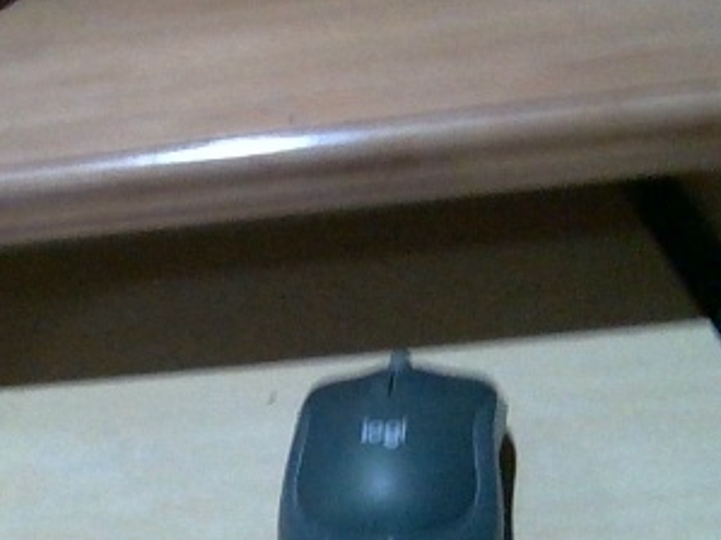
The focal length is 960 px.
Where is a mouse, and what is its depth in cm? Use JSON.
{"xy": [394, 521], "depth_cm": 22.7}
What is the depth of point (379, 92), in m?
0.330
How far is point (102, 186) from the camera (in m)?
0.318
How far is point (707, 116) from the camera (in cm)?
28.5
